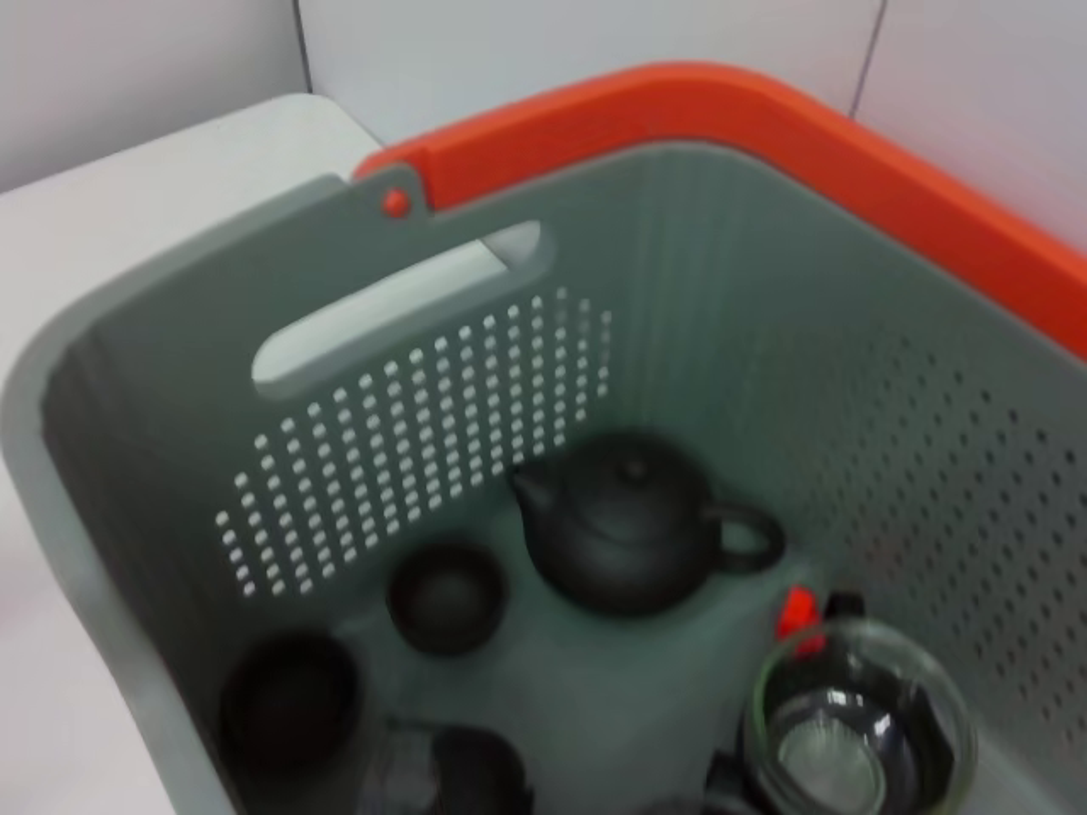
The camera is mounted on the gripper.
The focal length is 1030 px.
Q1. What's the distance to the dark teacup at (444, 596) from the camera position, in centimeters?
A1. ~40.5 cm

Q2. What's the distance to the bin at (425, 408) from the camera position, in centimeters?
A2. ~36.7 cm

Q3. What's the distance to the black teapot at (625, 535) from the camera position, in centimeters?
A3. ~38.1 cm

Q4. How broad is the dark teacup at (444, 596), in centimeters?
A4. ~4.4 cm

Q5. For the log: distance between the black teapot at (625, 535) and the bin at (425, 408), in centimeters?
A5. ~8.8 cm

